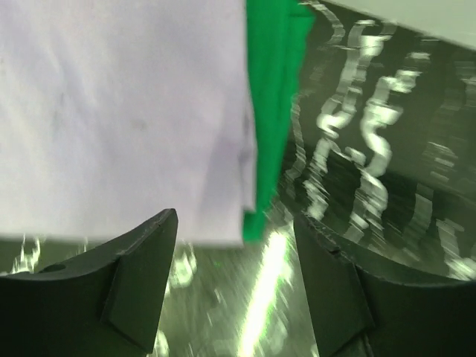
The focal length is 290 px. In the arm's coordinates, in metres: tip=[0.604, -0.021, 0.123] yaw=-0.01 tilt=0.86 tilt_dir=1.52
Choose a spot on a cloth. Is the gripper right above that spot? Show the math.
Cloth: at (124, 92)
Going straight down, the gripper lands at: (232, 206)
Offset right in the picture ≈ -0.079 m
Offset up in the picture ≈ 0.082 m
Picture right, in the arm's axes = (cos(yaw), sin(yaw)) = (cos(-0.01), sin(-0.01)) = (1.000, -0.010)
Picture up, in the arm's axes = (-sin(yaw), cos(yaw)) = (0.010, 1.000)
Move = offset right * picture right + offset up * picture up = -0.079 * (1.000, -0.010) + 0.082 * (0.010, 1.000) = (-0.078, 0.083) m
Goal = tip + move = (0.604, -0.021) + (-0.078, 0.083) = (0.526, 0.062) m
Distance to move = sqrt((-0.078)^2 + 0.083^2) = 0.114 m
Lined up (within 0.02 m)? 0.114 >= 0.02, so no
